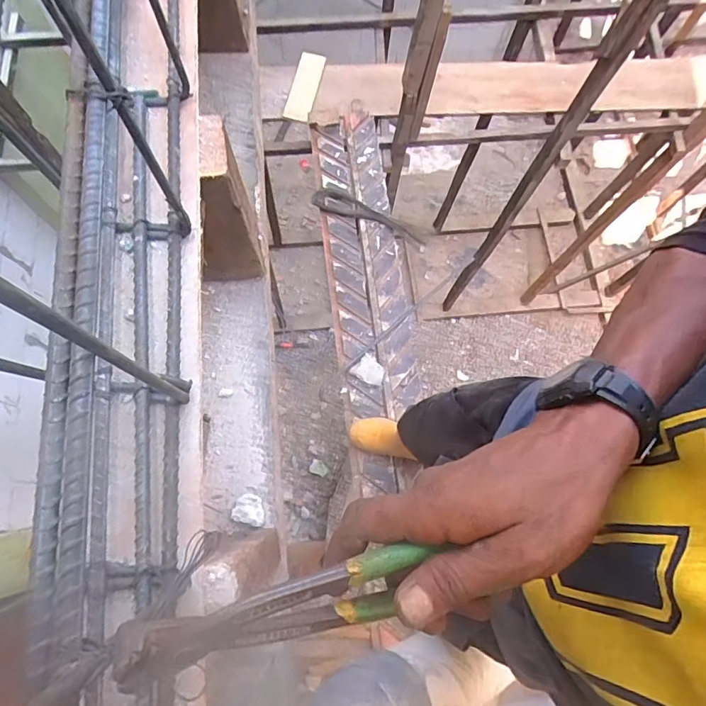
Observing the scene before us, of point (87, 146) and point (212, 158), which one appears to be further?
point (212, 158)

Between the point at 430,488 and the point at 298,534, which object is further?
the point at 298,534

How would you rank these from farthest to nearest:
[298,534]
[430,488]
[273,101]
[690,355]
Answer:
[298,534]
[273,101]
[690,355]
[430,488]

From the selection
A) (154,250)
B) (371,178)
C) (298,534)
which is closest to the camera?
(154,250)

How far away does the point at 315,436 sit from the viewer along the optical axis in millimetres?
2907

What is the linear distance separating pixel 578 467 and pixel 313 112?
178.5cm

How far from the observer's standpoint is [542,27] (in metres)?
2.09

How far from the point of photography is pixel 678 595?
0.22 m

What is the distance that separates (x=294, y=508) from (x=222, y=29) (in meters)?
2.49

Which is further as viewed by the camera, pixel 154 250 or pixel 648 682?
pixel 154 250

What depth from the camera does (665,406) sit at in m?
0.27

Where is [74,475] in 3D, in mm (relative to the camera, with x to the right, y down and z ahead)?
(-133, 58, 234)

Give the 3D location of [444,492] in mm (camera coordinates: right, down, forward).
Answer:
(45, 69, 241)

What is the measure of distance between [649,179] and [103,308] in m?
2.37

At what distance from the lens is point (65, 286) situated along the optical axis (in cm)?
26.2

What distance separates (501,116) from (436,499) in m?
2.01

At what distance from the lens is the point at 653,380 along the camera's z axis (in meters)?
0.27

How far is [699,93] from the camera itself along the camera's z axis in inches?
78.24

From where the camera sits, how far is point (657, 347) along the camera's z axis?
0.29 metres

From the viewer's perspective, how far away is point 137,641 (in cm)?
21.1

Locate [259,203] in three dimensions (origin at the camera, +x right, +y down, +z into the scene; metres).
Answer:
(-0.149, -0.238, 0.780)

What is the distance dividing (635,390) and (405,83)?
1.53 m

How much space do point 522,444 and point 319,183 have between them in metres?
1.55
